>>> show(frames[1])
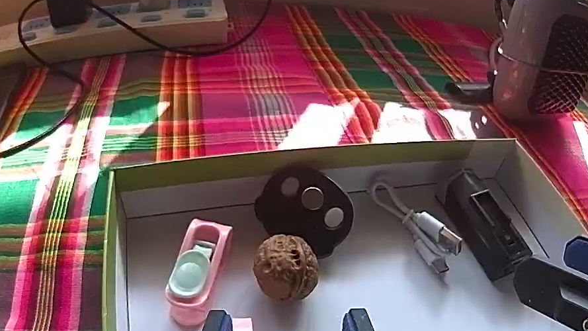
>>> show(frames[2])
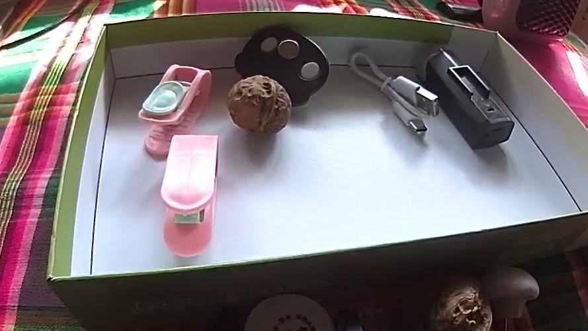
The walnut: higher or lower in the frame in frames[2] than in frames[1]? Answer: higher
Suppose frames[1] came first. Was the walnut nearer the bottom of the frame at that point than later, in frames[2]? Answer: yes
